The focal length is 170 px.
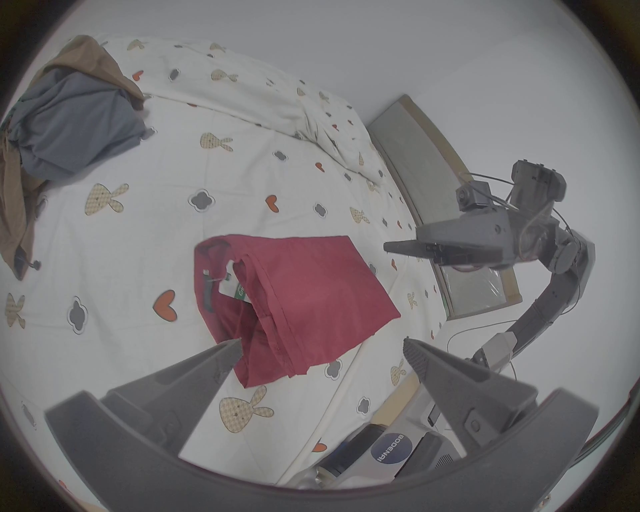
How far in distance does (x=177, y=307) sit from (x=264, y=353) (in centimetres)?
14.1

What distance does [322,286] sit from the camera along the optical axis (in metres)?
0.262

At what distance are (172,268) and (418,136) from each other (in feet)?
4.346

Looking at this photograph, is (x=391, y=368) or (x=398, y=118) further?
(x=398, y=118)

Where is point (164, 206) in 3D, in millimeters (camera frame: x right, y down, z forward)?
(-257, -83, 219)

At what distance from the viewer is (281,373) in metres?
0.231

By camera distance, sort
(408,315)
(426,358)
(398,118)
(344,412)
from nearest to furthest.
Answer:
(426,358) → (344,412) → (408,315) → (398,118)

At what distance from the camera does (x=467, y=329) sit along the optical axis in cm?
60.9

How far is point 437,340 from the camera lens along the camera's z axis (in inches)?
24.44

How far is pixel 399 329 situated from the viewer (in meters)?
0.479

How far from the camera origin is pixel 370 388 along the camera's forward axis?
1.106 ft

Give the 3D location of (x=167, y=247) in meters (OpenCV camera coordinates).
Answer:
(-0.228, -0.014, 0.208)

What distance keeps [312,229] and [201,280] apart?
0.864 ft

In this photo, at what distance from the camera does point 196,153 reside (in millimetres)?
283

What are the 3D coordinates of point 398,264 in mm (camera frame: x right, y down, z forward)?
(296, 27, 615)

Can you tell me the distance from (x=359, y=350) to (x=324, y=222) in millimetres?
322

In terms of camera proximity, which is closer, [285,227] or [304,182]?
[285,227]

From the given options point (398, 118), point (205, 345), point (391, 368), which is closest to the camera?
point (205, 345)

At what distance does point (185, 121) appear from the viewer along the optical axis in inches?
11.09

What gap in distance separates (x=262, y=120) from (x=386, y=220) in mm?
578

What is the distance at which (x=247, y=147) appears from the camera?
373mm

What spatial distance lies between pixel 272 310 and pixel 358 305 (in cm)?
15.5
